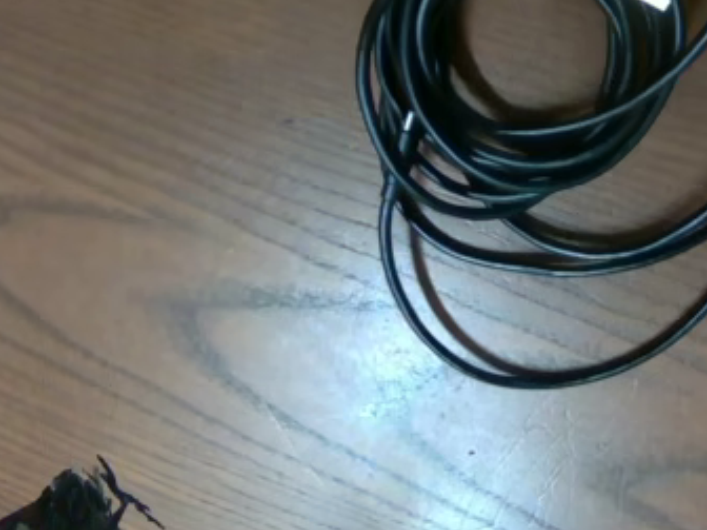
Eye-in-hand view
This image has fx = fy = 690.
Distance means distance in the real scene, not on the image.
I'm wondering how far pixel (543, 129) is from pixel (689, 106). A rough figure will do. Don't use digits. Two inches.
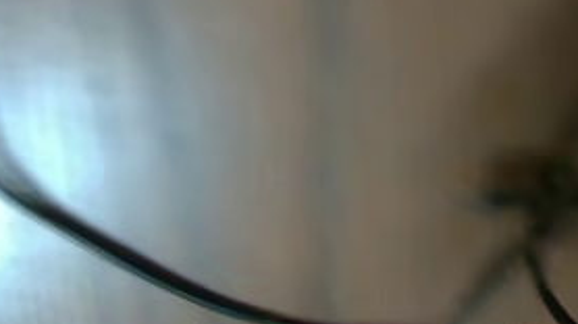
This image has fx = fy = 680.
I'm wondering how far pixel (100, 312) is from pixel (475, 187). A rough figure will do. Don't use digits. Six inches.
